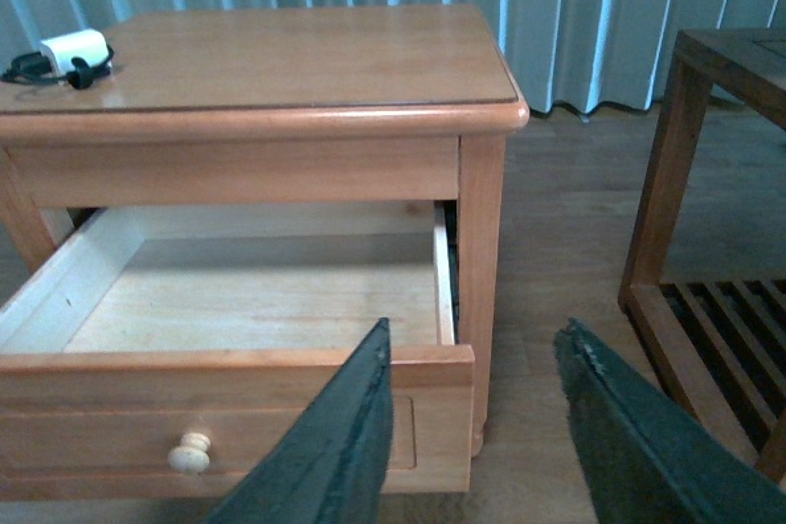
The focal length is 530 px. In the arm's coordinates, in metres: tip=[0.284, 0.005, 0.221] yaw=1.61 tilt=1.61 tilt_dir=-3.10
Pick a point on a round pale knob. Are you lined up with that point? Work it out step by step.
Round pale knob: at (191, 457)
Going straight down, the gripper lands: below the picture
Gap right in the picture ≈ -0.166 m
Gap up in the picture ≈ 0.141 m
Picture right, in the arm's axes = (cos(yaw), sin(yaw)) = (cos(1.61), sin(1.61)) = (-0.039, 0.999)
Picture up, in the arm's axes = (-sin(yaw), cos(yaw)) = (-0.999, -0.039)
Move = gap right × picture right + gap up × picture up = -0.166 × (-0.039, 0.999) + 0.141 × (-0.999, -0.039) = (-0.134, -0.171) m
Target = tip + move = (0.284, 0.005) + (-0.134, -0.171) = (0.150, -0.166) m
Distance to move = √((-0.134)² + (-0.171)²) = 0.217 m
Lined up (within 0.02 m)? 0.217 ≥ 0.02, so no
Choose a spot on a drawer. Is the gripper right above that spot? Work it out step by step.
Drawer: at (237, 363)
Going straight down, the gripper lands: below the picture
Gap right in the picture ≈ -0.127 m
Gap up in the picture ≈ 0.156 m
Picture right, in the arm's axes = (cos(yaw), sin(yaw)) = (cos(1.61), sin(1.61)) = (-0.039, 0.999)
Picture up, in the arm's axes = (-sin(yaw), cos(yaw)) = (-0.999, -0.039)
Move = gap right × picture right + gap up × picture up = -0.127 × (-0.039, 0.999) + 0.156 × (-0.999, -0.039) = (-0.151, -0.133) m
Target = tip + move = (0.284, 0.005) + (-0.151, -0.133) = (0.133, -0.128) m
Distance to move = √((-0.151)² + (-0.133)²) = 0.201 m
Lined up (within 0.02 m)? 0.201 ≥ 0.02, so no
